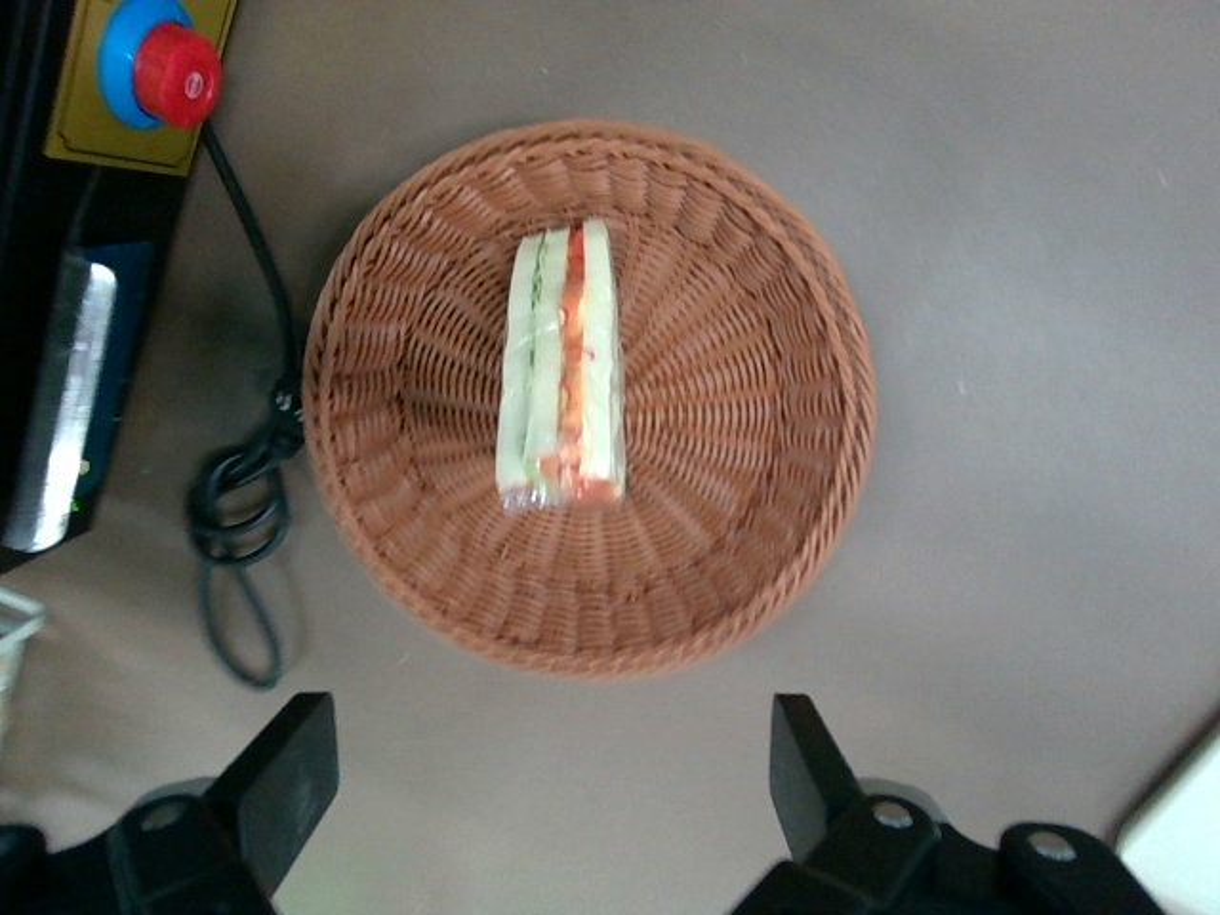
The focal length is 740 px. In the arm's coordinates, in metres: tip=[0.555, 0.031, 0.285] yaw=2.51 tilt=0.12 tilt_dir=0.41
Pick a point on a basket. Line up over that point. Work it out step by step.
Basket: pixel (763, 479)
Going straight down, the gripper lands at: (607, 489)
Error right in the picture ≈ 0.083 m
Error up in the picture ≈ -0.027 m
Picture right, in the arm's axes = (cos(yaw), sin(yaw)) = (cos(2.51), sin(2.51)) = (-0.807, 0.590)
Picture up, in the arm's axes = (-sin(yaw), cos(yaw)) = (-0.590, -0.807)
Move = error right × picture right + error up × picture up = 0.083 × (-0.807, 0.590) + (-0.027) × (-0.590, -0.807) = (-0.051, 0.071) m
New position = tip + move = (0.555, 0.031) + (-0.051, 0.071) = (0.504, 0.102) m
Distance to move = √((-0.051)² + 0.071²) = 0.087 m
Lined up before the move (within 0.02 m)? 0.087 ≥ 0.02, so no
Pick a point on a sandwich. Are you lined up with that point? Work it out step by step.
Sandwich: pixel (565, 372)
Going straight down, the gripper lands at: (607, 489)
Error right in the picture ≈ -0.019 m
Error up in the picture ≈ 0.047 m
Picture right, in the arm's axes = (cos(yaw), sin(yaw)) = (cos(2.51), sin(2.51)) = (-0.807, 0.590)
Picture up, in the arm's axes = (-sin(yaw), cos(yaw)) = (-0.590, -0.807)
Move = error right × picture right + error up × picture up = -0.019 × (-0.807, 0.590) + 0.047 × (-0.590, -0.807) = (-0.012, -0.049) m
New position = tip + move = (0.555, 0.031) + (-0.012, -0.049) = (0.543, -0.018) m
Distance to move = √((-0.012)² + (-0.049)²) = 0.050 m
Lined up (within 0.02 m)? 0.050 ≥ 0.02, so no
